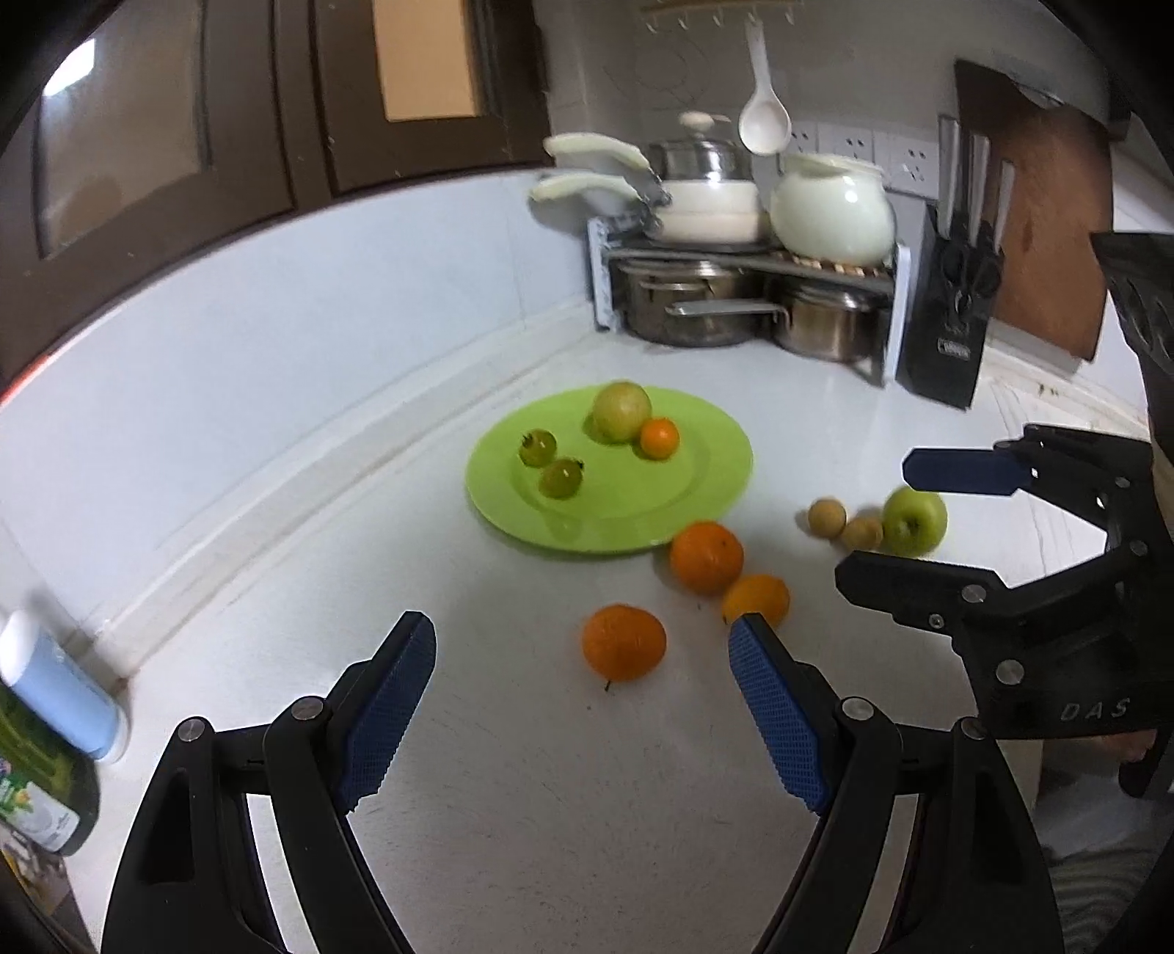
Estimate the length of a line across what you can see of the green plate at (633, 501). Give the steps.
Real size ~ 21.3 cm
Edge pixels: (467, 468), (751, 472)
Size in the image = sqrt((751 - 467)**2 + (472 - 468)**2) = 284 px
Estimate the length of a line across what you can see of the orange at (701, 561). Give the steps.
Real size ~ 3.9 cm
Edge pixels: (681, 582), (731, 532)
Size in the image = sqrt((731 - 681)**2 + (582 - 532)**2) = 71 px
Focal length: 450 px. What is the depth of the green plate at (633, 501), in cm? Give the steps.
Depth = focal length * real size / size in the image = 450 * 21.3 / 284 = 33.8 cm
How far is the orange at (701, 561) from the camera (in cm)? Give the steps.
Depth = focal length * real size / size in the image = 450 * 3.9 / 71 = 24.7 cm
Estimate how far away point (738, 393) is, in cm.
43.7
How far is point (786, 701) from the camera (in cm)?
7.6
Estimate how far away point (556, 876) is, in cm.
13.9
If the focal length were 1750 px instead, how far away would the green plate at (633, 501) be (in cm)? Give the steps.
Depth = focal length * real size / size in the image = 1750 * 21.3 / 284 = 131.2 cm
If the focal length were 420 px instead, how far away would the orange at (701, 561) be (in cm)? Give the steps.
Depth = focal length * real size / size in the image = 420 * 3.9 / 71 = 23.1 cm
